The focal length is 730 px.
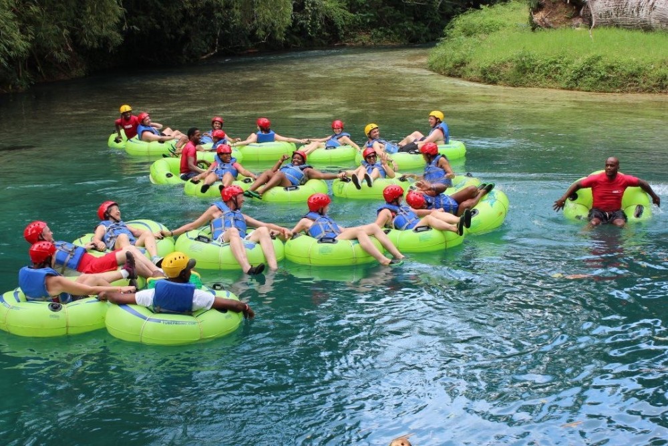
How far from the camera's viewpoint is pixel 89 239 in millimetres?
9727

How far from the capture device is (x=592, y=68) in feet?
72.4

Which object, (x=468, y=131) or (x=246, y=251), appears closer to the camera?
(x=246, y=251)

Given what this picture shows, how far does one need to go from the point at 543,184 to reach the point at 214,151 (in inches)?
259

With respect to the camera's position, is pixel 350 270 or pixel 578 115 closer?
pixel 350 270

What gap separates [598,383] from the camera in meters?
6.63

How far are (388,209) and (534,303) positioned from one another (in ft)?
9.31

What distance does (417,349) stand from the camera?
289 inches

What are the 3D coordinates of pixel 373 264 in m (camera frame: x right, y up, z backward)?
(0.52, -0.55, -9.72)

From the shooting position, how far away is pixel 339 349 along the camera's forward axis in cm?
740

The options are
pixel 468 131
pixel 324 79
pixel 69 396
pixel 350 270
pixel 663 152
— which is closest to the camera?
pixel 69 396

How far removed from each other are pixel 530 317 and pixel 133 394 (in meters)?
4.17

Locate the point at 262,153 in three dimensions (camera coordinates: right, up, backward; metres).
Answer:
(-1.54, 1.50, -15.86)

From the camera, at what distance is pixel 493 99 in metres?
21.9

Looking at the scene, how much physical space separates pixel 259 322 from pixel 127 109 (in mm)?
10514

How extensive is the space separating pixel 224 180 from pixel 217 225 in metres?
3.09

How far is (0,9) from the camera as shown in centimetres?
1812

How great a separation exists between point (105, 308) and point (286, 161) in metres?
8.53

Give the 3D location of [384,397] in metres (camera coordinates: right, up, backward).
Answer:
(0.45, -1.55, -6.53)

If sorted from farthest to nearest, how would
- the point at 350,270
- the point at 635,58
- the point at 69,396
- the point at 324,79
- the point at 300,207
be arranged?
the point at 324,79
the point at 635,58
the point at 300,207
the point at 350,270
the point at 69,396

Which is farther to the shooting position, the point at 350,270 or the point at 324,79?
the point at 324,79

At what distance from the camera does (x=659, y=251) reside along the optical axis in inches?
383

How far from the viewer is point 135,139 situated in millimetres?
16766
